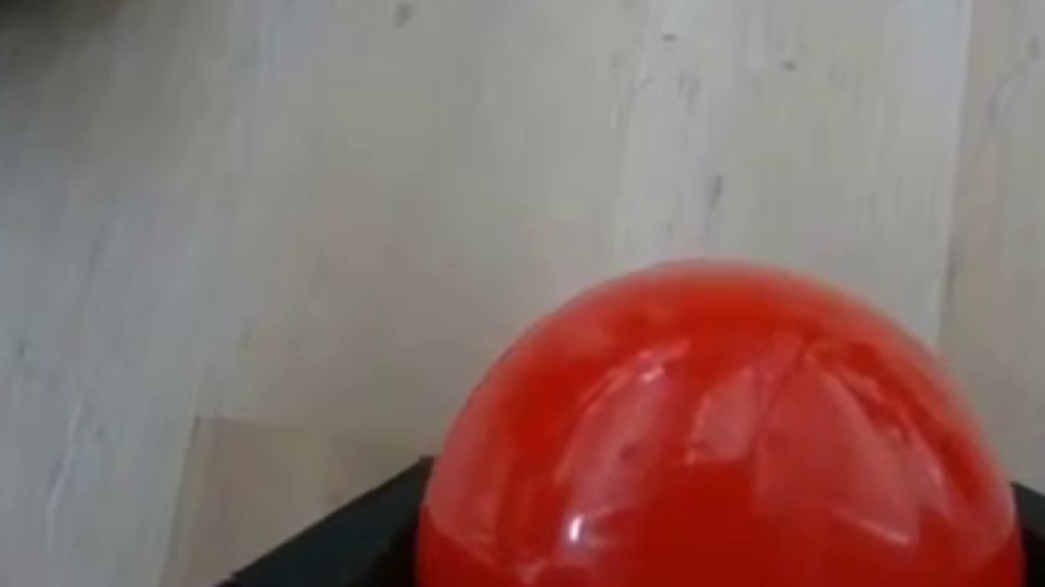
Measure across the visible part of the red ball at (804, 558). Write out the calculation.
Real size ≈ 4.9 cm
Edge pixels: (420, 558), (1019, 558)
Apparent size = 1019 − 420 = 599 px
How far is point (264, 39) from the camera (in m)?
0.113
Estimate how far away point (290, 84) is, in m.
0.113
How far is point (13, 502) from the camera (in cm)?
10.5
